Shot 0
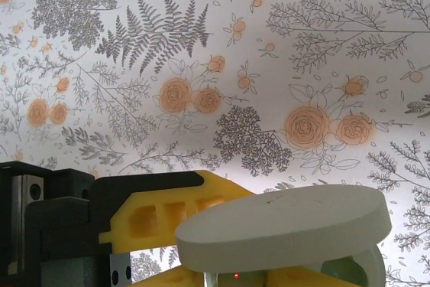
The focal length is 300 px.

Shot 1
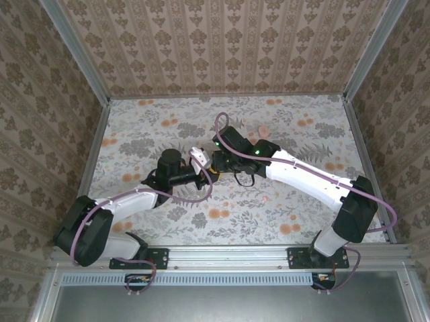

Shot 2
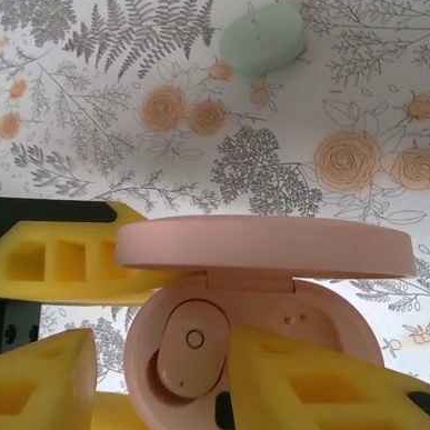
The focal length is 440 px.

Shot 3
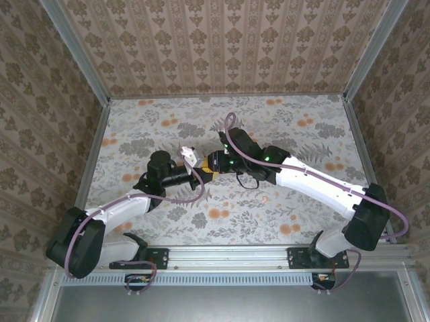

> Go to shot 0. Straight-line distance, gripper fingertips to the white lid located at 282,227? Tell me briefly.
About 3.0 centimetres straight-line.
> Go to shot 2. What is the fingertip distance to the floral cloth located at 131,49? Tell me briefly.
It's 33.0 centimetres.
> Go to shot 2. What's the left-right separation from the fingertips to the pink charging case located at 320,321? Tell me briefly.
Should be 3.7 centimetres right.
